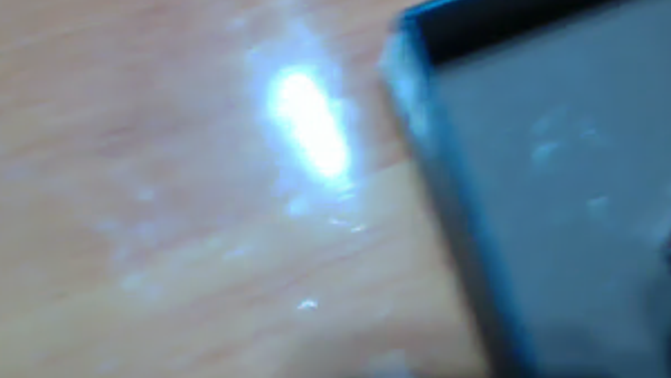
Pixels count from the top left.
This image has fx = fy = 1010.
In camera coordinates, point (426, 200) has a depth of 13 in.
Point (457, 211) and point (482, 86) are 3 in apart.
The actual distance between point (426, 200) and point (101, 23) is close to 5 in.
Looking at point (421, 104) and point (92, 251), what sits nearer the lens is point (421, 104).
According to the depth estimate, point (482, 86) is 13 in from the camera.
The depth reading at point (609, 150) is 13 in.
